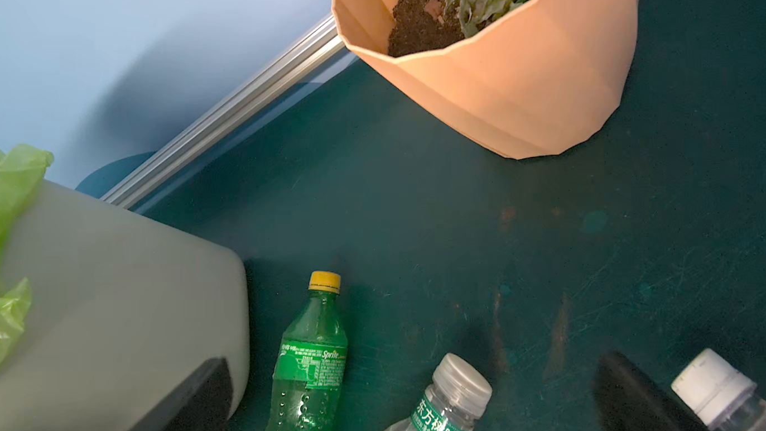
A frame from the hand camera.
**Question:** Would a small leftward shift of the gripper, as seen by the wrist camera, take it toward or away from the green Sprite bottle seen at (307, 375)? Answer in JSON.
**Answer:** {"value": "toward"}

**Question:** Would you need to add to the white cap seen at (709, 384)'s x-coordinate to reach the centre's x? Answer in JSON.
**Answer:** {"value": "no"}

**Question:** So that the arms' paths don't cross, which object should the left-hand arm in the image handle, the green Sprite bottle seen at (307, 375) or the white cap seen at (709, 384)? Answer in JSON.
**Answer:** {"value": "the green Sprite bottle"}

**Question:** In pixel coordinates where y counts downward from the top row, which of the yellow cap seen at (322, 279) or the green Sprite bottle seen at (307, 375) has the smaller y value? Answer in JSON.
**Answer:** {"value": "the yellow cap"}

**Question:** If an ultrasonic sensor beside the lens pinged both, which echo would return first: the yellow cap seen at (322, 279) or the white cap seen at (709, 384)? Answer in JSON.
**Answer:** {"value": "the white cap"}

**Question:** If a depth image from this camera shows near things brighter, would the white cap seen at (709, 384) appear darker than the yellow cap seen at (322, 279)? Answer in JSON.
**Answer:** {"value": "no"}

